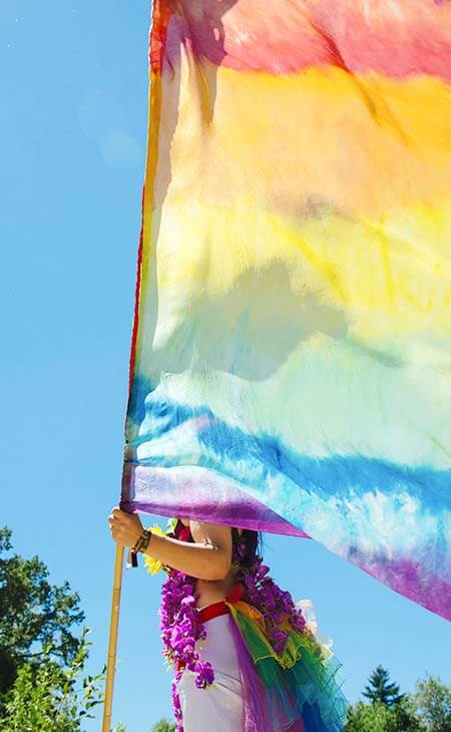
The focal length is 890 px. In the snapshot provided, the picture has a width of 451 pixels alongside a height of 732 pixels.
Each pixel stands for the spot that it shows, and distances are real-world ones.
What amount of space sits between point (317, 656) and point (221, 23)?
2243 millimetres

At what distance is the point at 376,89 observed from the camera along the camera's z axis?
239 cm

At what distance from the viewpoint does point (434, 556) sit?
173 cm

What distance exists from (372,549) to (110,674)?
1130mm

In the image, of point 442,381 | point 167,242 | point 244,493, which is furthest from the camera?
point 167,242

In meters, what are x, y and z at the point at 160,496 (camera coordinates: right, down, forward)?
(-0.19, 0.38, 2.61)

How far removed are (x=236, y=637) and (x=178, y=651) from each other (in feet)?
0.63

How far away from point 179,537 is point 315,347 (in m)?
1.19

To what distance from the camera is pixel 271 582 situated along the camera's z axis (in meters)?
3.20

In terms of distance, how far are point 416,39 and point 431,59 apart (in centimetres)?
7

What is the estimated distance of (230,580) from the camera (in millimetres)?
3070

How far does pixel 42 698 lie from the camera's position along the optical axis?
654 cm

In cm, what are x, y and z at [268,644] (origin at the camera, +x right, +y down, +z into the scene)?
(14, 92, 295)

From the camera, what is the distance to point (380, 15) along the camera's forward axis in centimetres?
234

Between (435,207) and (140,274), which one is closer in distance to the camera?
(435,207)

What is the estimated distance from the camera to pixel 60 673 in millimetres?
6887

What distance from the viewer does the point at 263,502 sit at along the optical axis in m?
2.28

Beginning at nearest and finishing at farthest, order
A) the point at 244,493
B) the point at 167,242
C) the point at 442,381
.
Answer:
the point at 442,381, the point at 244,493, the point at 167,242

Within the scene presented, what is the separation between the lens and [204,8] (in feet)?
10.4

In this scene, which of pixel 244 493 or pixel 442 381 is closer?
pixel 442 381

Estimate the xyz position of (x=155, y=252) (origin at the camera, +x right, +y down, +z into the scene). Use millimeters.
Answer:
(-236, -385, 3014)

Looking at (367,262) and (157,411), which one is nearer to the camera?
(367,262)

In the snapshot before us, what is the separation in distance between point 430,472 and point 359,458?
21 centimetres
